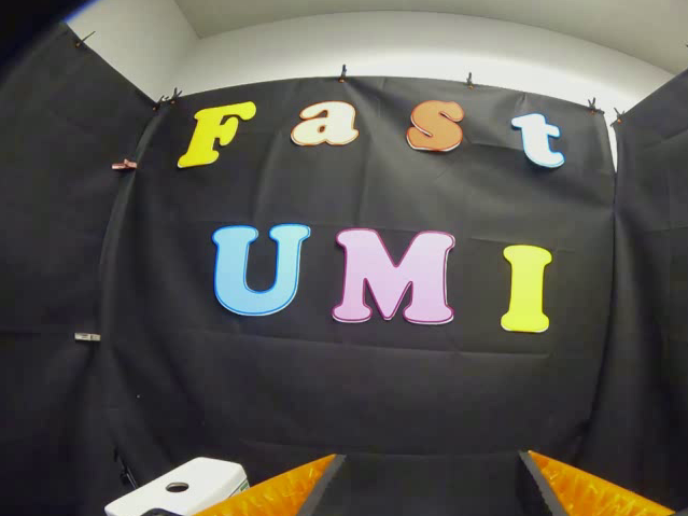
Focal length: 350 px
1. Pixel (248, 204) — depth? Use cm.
121.2 centimetres.
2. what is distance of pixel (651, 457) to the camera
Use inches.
20.2 inches.
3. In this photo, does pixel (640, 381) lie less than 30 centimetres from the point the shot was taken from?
Nope.
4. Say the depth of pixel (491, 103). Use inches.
47.6 inches.
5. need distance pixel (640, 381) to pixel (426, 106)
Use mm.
1336 millimetres.
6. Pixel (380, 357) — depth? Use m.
0.977 metres.
